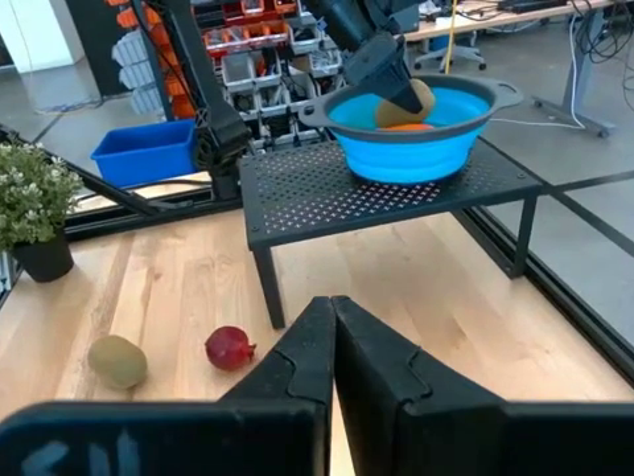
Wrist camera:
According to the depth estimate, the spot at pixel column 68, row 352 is 51.4 cm from the camera.
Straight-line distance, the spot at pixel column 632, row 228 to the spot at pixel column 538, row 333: 191.5 cm.
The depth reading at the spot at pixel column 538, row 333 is 47.9 cm.
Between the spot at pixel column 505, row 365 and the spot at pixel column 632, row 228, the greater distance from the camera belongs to the spot at pixel column 632, row 228.
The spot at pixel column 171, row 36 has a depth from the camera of 62.4 cm.
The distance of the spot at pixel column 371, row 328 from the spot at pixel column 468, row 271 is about 52.3 cm.
